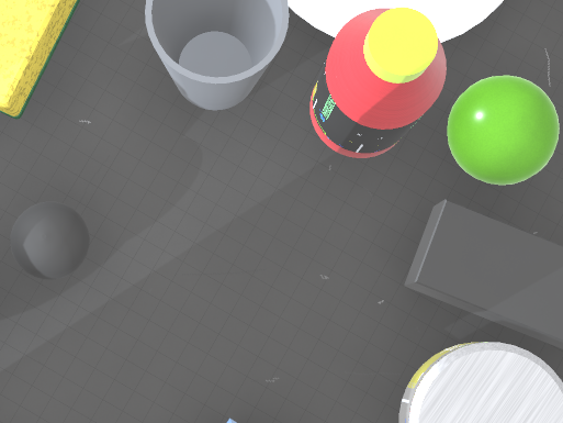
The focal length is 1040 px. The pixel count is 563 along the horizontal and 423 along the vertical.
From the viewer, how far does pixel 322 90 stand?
51.2 cm

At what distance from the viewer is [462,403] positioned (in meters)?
0.52

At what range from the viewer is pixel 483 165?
0.53m

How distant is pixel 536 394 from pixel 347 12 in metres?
0.22

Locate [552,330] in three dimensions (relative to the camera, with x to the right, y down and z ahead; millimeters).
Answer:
(137, 60, 532)

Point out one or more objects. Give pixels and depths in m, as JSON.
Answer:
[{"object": "box", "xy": [518, 279], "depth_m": 0.534}]

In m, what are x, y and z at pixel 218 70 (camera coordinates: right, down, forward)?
(-0.034, -0.076, 0.564)

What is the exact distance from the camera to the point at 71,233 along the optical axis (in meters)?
0.52

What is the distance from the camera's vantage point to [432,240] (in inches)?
21.00

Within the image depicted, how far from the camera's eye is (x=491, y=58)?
0.58 meters

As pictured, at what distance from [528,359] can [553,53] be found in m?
0.17

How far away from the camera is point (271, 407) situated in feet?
1.79

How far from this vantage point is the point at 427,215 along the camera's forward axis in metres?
0.57
